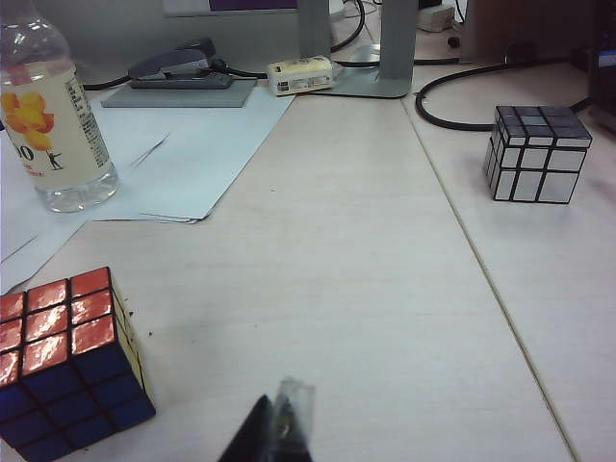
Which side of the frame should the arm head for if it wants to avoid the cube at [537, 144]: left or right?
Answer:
left
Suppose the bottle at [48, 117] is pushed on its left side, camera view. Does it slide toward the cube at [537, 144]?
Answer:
yes
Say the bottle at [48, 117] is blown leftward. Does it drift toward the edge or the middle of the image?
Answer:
the edge
